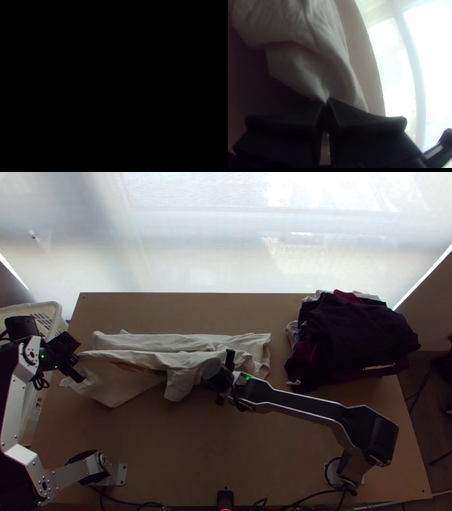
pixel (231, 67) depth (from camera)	4.0in.
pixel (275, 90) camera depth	5.6in.
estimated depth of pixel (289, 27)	3.7in.
